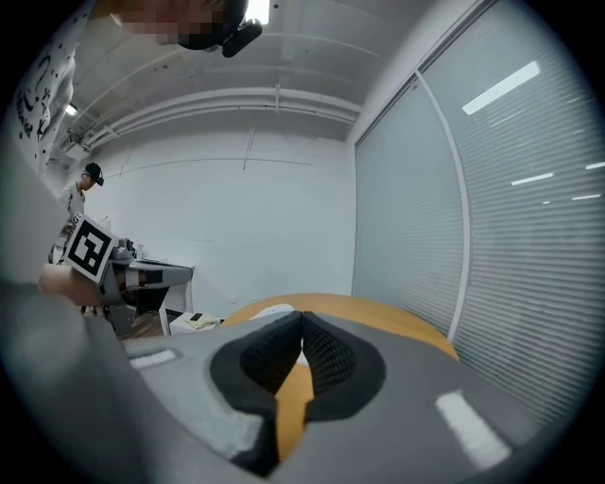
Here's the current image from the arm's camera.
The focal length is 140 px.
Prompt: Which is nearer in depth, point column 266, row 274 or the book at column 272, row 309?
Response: the book at column 272, row 309

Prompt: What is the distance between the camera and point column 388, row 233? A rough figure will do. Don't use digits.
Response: one hundred one centimetres

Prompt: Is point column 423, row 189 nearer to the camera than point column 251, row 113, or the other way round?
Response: point column 423, row 189

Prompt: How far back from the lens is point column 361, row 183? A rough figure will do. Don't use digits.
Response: one hundred forty-two centimetres

